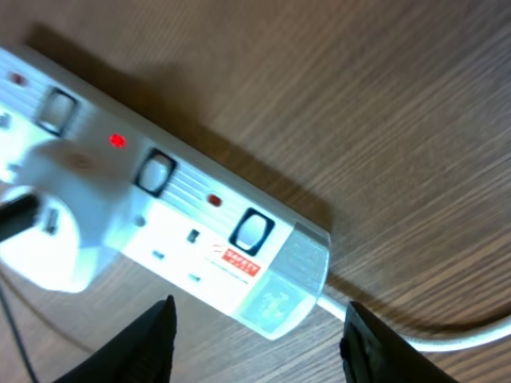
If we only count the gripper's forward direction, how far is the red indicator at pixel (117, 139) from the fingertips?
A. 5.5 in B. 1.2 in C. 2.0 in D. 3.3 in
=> D. 3.3 in
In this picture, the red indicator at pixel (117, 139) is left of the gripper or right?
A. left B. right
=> A. left
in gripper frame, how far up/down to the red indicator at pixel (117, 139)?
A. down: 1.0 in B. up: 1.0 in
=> B. up: 1.0 in
